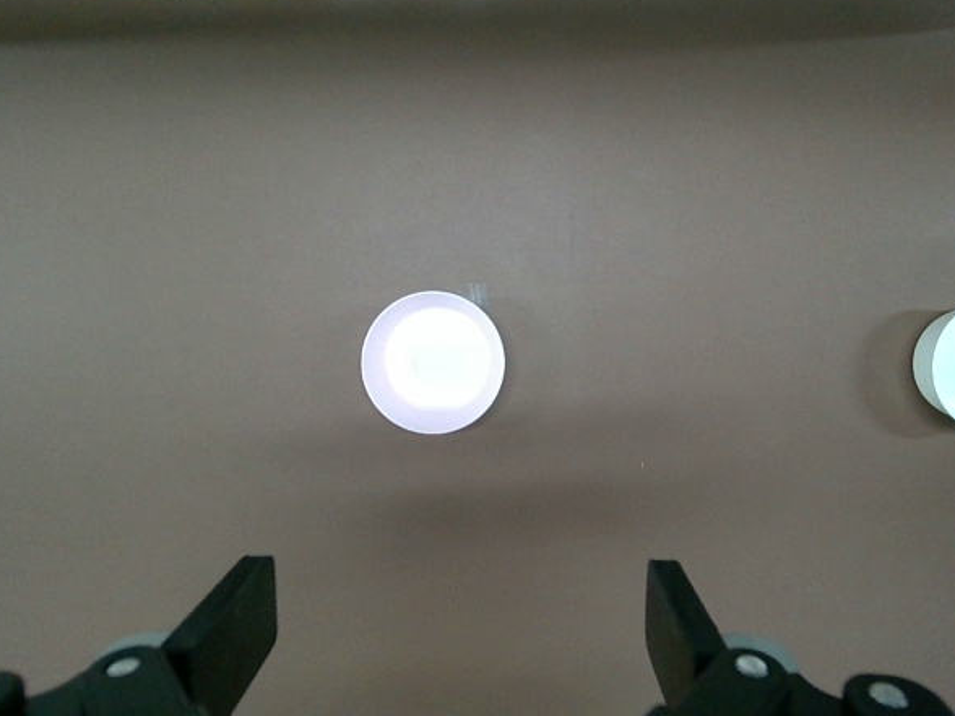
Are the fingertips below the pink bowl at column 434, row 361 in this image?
yes

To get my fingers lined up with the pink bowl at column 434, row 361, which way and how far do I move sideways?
left by 53 mm

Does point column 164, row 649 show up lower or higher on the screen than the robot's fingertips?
lower

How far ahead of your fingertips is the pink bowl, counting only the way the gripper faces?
405 mm

